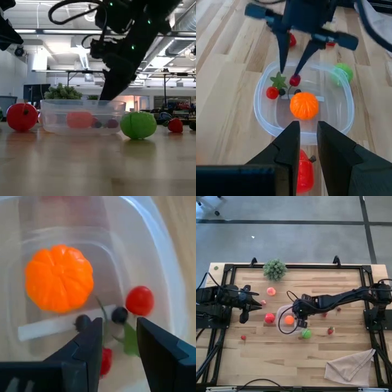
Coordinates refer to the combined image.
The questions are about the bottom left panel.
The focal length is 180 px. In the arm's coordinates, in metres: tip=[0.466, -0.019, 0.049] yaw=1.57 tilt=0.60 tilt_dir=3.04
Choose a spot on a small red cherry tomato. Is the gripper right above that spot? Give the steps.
Small red cherry tomato: at (139, 300)
Where the gripper would land: (112, 329)
Gap right in the image ≈ 0.022 m
Gap up in the image ≈ 0.024 m
Image right, in the arm's axes = (cos(yaw), sin(yaw)) = (cos(1.57), sin(1.57)) = (0.001, 1.000)
Image up, in the arm's axes = (-sin(yaw), cos(yaw)) = (-1.000, 0.001)
Move = gap right × image right + gap up × image up = 0.022 × (0.001, 1.000) + 0.024 × (-1.000, 0.001) = (-0.024, 0.022) m
New position = tip + move = (0.466, -0.019) + (-0.024, 0.022) = (0.442, 0.003) m
Distance to move = √((-0.024)² + 0.022²) = 0.033 m
Lined up (within 0.02 m)? 0.033 ≥ 0.02, so no
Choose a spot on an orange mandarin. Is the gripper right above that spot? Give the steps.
Orange mandarin: at (59, 277)
Where the gripper would land: (112, 329)
Gap right in the image ≈ -0.043 m
Gap up in the image ≈ 0.034 m
Image right, in the arm's axes = (cos(yaw), sin(yaw)) = (cos(1.57), sin(1.57)) = (0.001, 1.000)
Image up, in the arm's axes = (-sin(yaw), cos(yaw)) = (-1.000, 0.001)
Move = gap right × image right + gap up × image up = -0.043 × (0.001, 1.000) + 0.034 × (-1.000, 0.001) = (-0.034, -0.043) m
New position = tip + move = (0.466, -0.019) + (-0.034, -0.043) = (0.432, -0.062) m
Distance to move = √((-0.034)² + (-0.043)²) = 0.055 m
Lined up (within 0.02 m)? 0.055 ≥ 0.02, so no
